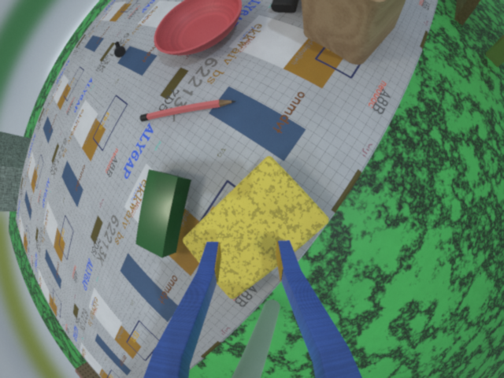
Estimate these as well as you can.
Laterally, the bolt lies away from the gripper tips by 19.7 centimeters to the left.
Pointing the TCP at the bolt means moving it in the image up.
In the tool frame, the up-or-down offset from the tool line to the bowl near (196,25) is 18.7 centimeters up.
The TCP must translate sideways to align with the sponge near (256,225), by 0.6 centimeters to the right.
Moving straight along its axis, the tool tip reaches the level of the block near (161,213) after 5.0 centimeters.
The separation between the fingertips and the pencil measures 14.9 centimeters.
